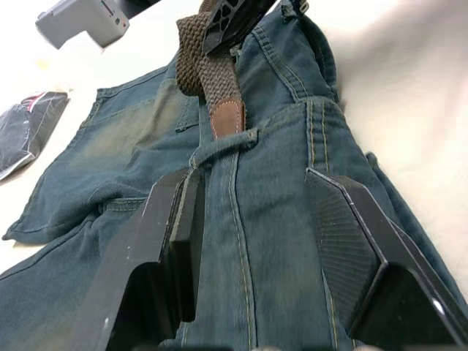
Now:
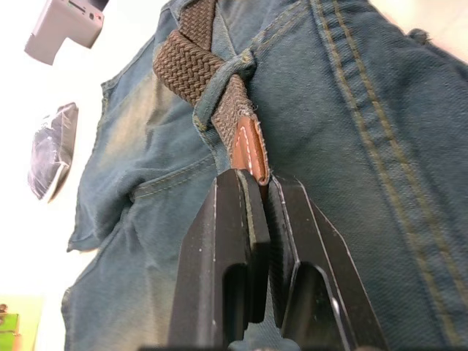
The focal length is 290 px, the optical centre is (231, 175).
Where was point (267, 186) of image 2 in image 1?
on the gripper
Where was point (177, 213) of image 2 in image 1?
hidden
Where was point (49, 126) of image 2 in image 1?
[30, 110]
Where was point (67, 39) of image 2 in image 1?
[84, 32]
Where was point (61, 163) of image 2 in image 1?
[28, 153]
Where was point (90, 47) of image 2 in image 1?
[104, 47]
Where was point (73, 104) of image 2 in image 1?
[65, 95]
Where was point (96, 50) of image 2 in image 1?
[108, 52]
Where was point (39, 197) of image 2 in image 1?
out of view
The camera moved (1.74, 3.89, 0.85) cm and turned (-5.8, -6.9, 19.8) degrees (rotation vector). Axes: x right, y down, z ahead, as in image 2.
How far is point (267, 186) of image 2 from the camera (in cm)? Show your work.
In image 1: it moves with the camera, so can't triangulate
Estimated depth: about 8.2 cm
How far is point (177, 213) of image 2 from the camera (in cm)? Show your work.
In image 1: hidden, so can't triangulate
Estimated depth: about 21.0 cm
